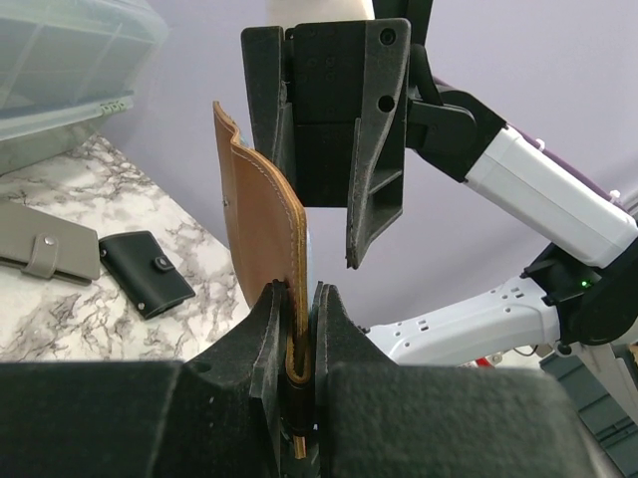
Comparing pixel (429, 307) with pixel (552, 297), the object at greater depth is pixel (429, 307).
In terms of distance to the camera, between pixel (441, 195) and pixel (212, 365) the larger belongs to pixel (441, 195).
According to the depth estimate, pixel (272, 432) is seven centimetres from the camera.
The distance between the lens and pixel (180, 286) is forty-seven centimetres.
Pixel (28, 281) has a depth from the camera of thirty-five centimetres.
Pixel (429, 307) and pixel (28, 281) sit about sixty-two centimetres from each other.
